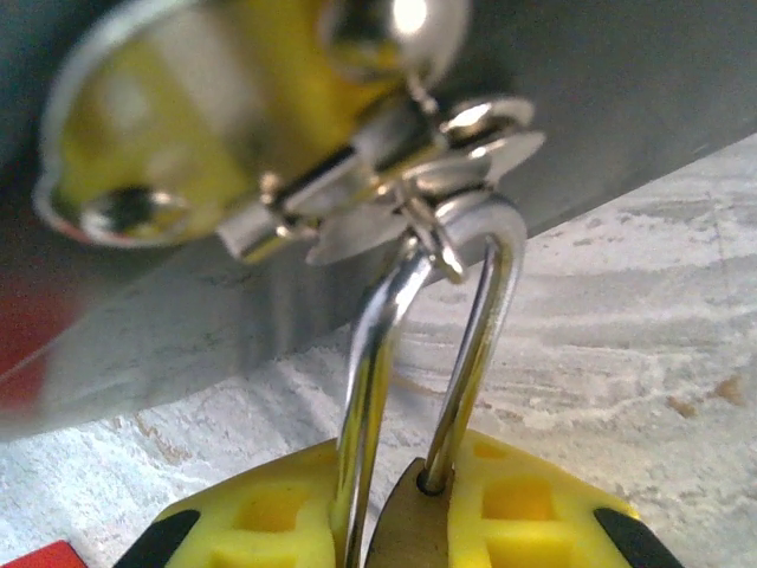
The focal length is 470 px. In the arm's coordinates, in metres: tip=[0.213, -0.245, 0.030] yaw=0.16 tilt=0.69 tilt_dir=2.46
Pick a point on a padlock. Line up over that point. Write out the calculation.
Padlock: at (409, 539)
Where the gripper would land: (425, 438)
Error right in the picture ≈ 0.015 m, after correcting for the viewing angle (in raw pixels, the point is left of the landing spot)
Error up in the picture ≈ -0.002 m
Picture right, in the arm's axes = (cos(yaw), sin(yaw)) = (cos(0.16), sin(0.16)) = (0.987, 0.159)
Picture up, in the arm's axes = (-sin(yaw), cos(yaw)) = (-0.159, 0.987)
Move = error right · picture right + error up · picture up = 0.015 · (0.987, 0.159) + (-0.002) · (-0.159, 0.987) = (0.015, 0.000) m
Target = tip + move = (0.213, -0.245) + (0.015, 0.000) = (0.228, -0.245) m
Length of the move = √(0.015² + 0.000²) = 0.015 m
Lined up before moving (within 0.02 m)? 0.015 < 0.02, so yes
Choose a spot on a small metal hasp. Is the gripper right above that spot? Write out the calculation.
Small metal hasp: at (444, 237)
Where the gripper would land: (425, 438)
Error right in the picture ≈ 0.024 m
Error up in the picture ≈ 0.039 m
Picture right, in the arm's axes = (cos(yaw), sin(yaw)) = (cos(0.16), sin(0.16)) = (0.987, 0.159)
Picture up, in the arm's axes = (-sin(yaw), cos(yaw)) = (-0.159, 0.987)
Move = error right · picture right + error up · picture up = 0.024 · (0.987, 0.159) + 0.039 · (-0.159, 0.987) = (0.017, 0.042) m
Target = tip + move = (0.213, -0.245) + (0.017, 0.042) = (0.230, -0.203) m
Length of the move = √(0.017² + 0.042²) = 0.045 m
Lined up (within 0.02 m)? 0.045 ≥ 0.02, so no
